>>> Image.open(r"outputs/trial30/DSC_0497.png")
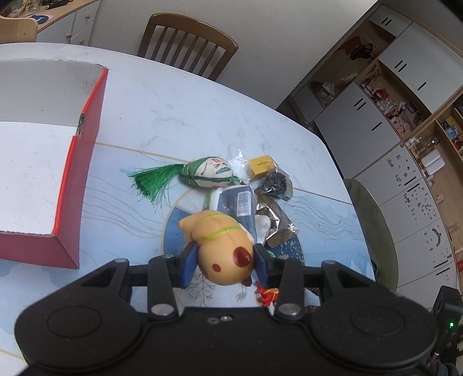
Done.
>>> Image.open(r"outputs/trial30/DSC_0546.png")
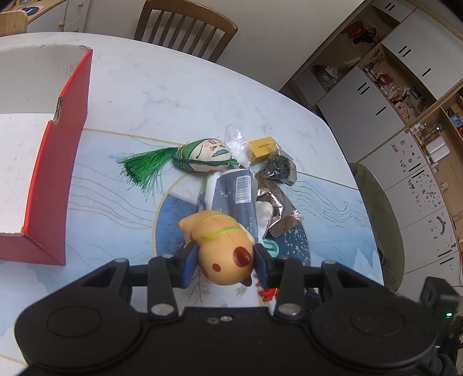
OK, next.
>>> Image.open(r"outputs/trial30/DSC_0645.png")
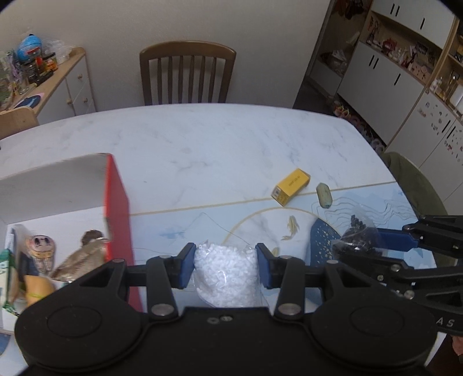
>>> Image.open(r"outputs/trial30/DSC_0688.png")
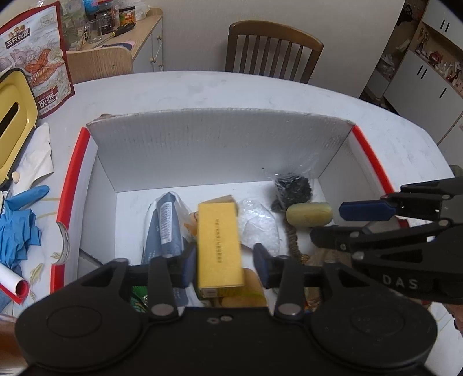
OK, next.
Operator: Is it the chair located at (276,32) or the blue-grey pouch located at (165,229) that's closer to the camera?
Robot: the blue-grey pouch
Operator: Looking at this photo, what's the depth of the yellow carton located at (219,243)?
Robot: around 14.2 cm
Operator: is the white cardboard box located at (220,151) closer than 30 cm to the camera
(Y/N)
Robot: Y
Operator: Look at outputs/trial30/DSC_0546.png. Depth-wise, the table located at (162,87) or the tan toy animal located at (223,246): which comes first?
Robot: the tan toy animal
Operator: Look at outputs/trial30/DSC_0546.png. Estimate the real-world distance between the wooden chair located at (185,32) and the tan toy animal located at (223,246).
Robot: around 106.8 cm
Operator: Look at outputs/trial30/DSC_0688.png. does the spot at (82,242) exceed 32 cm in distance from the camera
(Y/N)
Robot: N
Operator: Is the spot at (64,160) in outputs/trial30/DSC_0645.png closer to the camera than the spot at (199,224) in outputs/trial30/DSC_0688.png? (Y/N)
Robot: N
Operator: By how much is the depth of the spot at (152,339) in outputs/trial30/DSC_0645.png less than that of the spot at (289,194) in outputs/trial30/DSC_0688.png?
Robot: 18.7 cm
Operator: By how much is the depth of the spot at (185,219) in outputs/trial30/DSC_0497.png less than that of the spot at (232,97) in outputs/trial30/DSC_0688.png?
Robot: 19.2 cm
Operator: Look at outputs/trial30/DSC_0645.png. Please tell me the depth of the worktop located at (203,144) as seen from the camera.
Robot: around 42.2 cm
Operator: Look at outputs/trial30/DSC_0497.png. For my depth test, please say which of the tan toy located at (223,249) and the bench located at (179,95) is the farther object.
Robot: the bench
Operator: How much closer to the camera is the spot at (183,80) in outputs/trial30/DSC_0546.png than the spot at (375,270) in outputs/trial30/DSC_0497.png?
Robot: 15.0 cm
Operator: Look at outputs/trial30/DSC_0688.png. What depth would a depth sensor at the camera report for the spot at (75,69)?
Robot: around 33.3 cm
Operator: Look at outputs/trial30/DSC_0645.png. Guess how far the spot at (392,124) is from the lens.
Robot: around 156.5 cm
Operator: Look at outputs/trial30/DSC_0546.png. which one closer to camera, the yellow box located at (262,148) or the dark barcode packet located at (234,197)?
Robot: the dark barcode packet
